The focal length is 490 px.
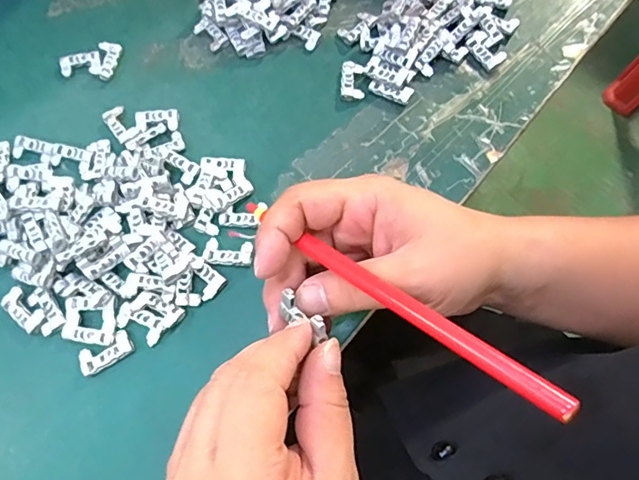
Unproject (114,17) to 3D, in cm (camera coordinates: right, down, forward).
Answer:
(-16.4, -17.8, 38.8)

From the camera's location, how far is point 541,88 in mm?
347

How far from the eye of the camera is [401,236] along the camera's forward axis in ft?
0.717

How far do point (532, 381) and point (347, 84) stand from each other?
0.247 meters

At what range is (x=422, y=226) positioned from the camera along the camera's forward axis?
0.212 m

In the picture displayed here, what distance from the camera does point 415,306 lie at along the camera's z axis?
0.637ft

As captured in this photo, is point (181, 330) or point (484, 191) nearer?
point (181, 330)

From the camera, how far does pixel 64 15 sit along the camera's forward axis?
391mm

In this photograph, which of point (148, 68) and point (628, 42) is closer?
point (148, 68)

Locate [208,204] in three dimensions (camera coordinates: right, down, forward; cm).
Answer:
(-7.2, -2.3, 31.5)

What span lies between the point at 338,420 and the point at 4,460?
0.208m

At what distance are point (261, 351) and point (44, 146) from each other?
0.849ft

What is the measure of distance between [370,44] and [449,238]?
8.02 inches

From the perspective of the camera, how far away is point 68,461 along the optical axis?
271mm

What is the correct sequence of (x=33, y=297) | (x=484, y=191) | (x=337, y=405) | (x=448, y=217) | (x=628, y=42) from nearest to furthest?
(x=337, y=405)
(x=448, y=217)
(x=33, y=297)
(x=484, y=191)
(x=628, y=42)

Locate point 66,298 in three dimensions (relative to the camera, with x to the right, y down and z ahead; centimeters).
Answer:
(-15.5, 3.6, 29.8)

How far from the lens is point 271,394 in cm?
17.0

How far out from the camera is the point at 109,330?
0.291 meters

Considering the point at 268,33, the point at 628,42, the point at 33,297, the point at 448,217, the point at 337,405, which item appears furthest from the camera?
the point at 628,42

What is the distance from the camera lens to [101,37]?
1.252 ft

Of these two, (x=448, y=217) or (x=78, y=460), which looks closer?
(x=448, y=217)

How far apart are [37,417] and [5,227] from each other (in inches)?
4.72

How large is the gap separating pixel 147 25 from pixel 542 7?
0.307 m
